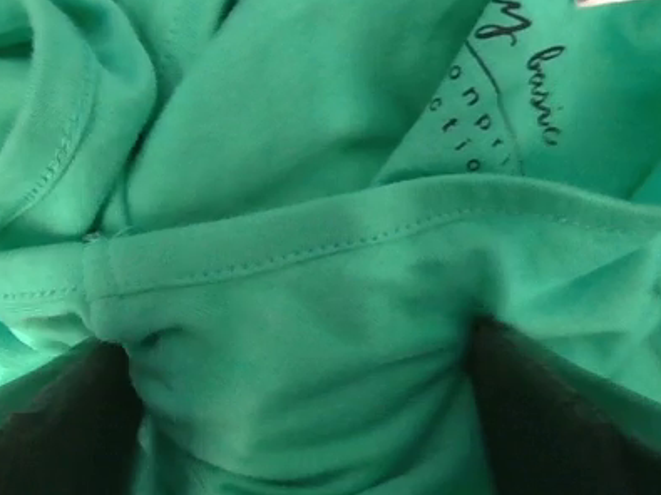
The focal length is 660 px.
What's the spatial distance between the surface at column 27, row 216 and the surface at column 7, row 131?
16mm
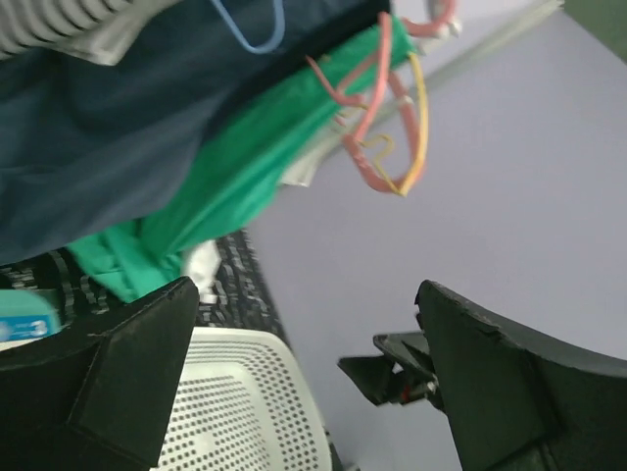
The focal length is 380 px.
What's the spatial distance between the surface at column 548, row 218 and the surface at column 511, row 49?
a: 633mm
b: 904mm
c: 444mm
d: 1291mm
c
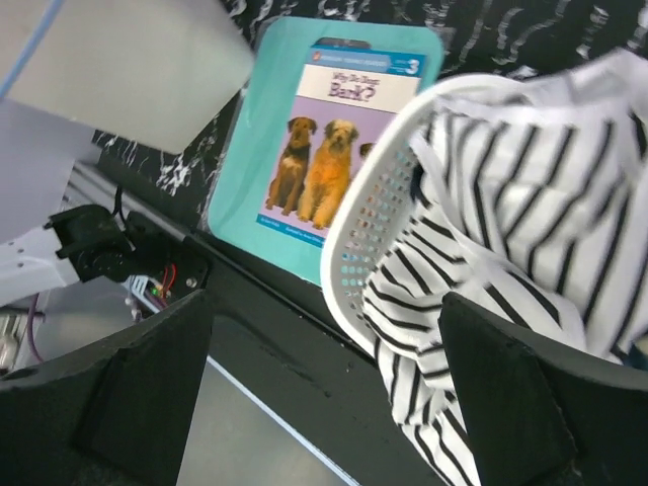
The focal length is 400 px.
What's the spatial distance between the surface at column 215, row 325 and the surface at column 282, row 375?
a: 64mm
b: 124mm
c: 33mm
b
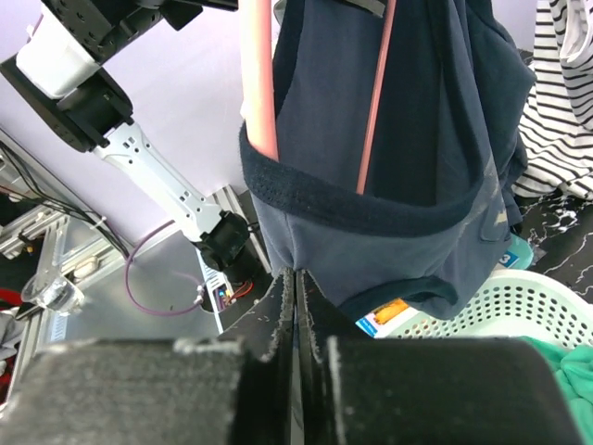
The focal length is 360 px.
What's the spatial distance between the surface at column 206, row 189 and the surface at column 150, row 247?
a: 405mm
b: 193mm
b
